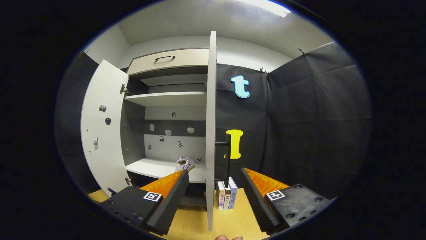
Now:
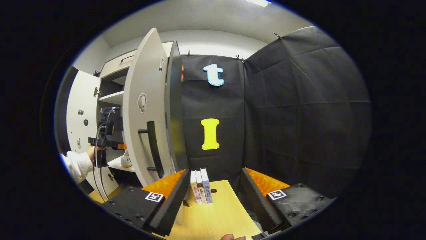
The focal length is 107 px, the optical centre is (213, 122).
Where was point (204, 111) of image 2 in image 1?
[229, 122]
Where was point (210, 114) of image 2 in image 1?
[235, 125]
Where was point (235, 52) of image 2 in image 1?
[258, 64]
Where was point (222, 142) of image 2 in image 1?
[243, 152]
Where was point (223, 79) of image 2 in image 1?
[249, 92]
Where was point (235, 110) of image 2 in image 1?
[258, 122]
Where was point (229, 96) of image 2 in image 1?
[253, 109]
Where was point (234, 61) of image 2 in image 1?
[258, 74]
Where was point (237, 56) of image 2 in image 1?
[261, 69]
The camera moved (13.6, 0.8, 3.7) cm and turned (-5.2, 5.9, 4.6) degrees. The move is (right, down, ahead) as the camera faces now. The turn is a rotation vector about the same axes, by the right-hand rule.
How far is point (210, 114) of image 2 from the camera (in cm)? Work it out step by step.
Match in image 1: (235, 125)
Lens distortion: small
Corrected for the turn = (235, 125) rotated by (5.2, -5.9, -4.6) degrees = (224, 114)
Parallax in x = 224 - 210 = 14 px
Pixels from centre = 224 - 213 = 11 px
Depth = (focal length * move right - pixels from centre * move ahead) / parallax = (107 * 13.6 - 11 * 3.7) / 14 = (1455.2 - 40.7) / 14 = 1414.5 / 14 = 101.0 cm
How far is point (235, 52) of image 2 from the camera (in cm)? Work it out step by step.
Match in image 1: (258, 64)
Lens distortion: too large to triangulate
Depth ≈ 111.1 cm
